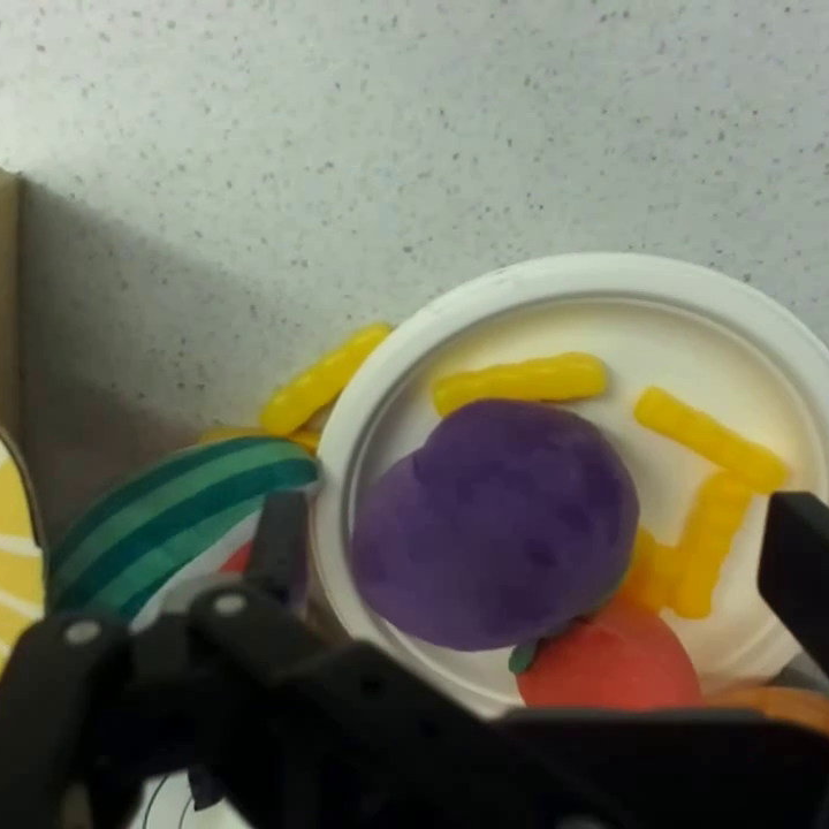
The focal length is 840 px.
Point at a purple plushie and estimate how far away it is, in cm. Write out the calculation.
Position in the image: (495, 519)
Opposite edges: (394, 624), (604, 438)
Apparent size = sqrt((604 - 394)**2 + (624 - 438)**2) = 281 px
Physical size ~ 8.3 cm
Depth = focal length * physical size / apparent size = 840 * 8.3 / 281 = 24.8 cm
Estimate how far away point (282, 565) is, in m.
0.13
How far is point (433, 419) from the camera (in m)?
0.28
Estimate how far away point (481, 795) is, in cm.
7.4
